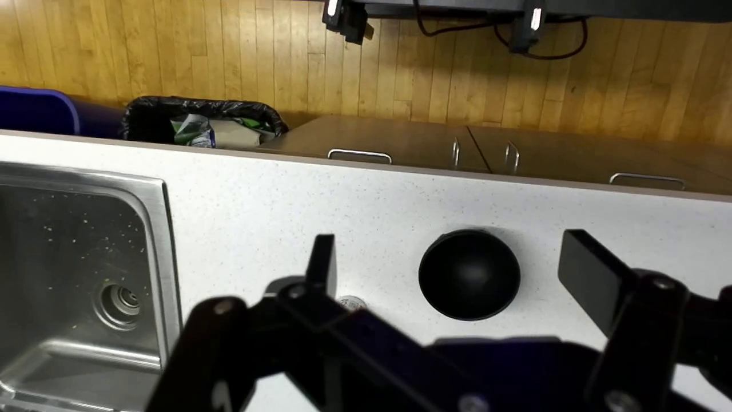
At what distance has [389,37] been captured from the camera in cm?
131.5

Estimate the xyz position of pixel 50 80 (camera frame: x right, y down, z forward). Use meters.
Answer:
(-1.191, -0.472, 1.565)

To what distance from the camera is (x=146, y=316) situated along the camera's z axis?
84.0 cm

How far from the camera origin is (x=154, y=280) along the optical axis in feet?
2.09

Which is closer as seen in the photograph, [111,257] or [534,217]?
[534,217]

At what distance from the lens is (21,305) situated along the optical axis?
842 mm

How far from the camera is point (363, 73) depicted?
1.37 meters

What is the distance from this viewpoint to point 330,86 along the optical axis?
1.40 meters

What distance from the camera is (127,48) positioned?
4.879ft

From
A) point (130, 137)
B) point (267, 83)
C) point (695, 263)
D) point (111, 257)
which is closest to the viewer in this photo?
point (695, 263)

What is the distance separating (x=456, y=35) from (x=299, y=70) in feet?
1.71

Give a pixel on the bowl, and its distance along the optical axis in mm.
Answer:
[469, 274], 550 mm

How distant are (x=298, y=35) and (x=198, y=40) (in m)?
0.36

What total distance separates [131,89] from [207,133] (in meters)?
0.76

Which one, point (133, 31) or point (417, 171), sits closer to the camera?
point (417, 171)

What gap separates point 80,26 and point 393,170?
152.1cm

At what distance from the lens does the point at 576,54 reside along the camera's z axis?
1207mm

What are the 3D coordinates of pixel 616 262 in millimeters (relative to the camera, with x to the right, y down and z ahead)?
(77, 17, 131)
